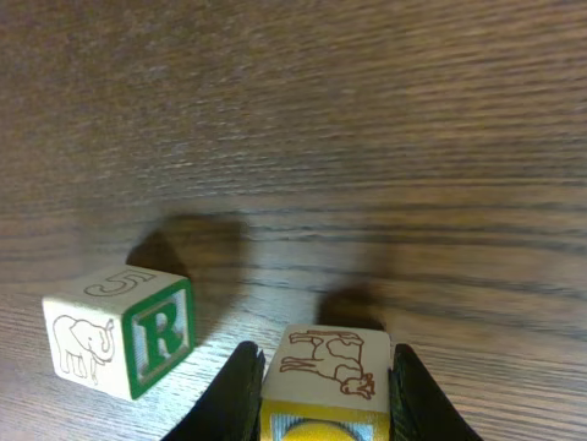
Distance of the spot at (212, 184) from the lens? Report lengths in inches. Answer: About 4.9 inches from the camera.
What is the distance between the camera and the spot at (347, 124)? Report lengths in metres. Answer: Approximately 0.103 metres.
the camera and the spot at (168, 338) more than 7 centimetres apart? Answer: yes
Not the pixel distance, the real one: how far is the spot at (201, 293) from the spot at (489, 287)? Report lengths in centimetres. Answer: ~9.1 centimetres
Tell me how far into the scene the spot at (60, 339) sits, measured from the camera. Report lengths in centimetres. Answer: I'd estimate 12.4 centimetres.
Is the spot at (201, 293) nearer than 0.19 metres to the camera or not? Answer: yes
